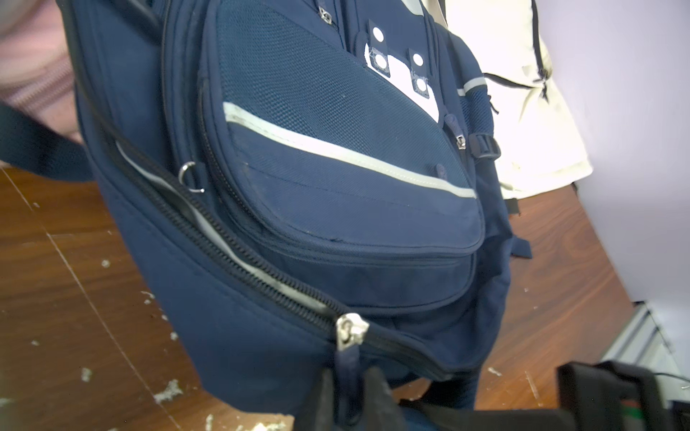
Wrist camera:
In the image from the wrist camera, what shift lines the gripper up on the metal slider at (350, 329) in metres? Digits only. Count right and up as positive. [0.002, 0.016]
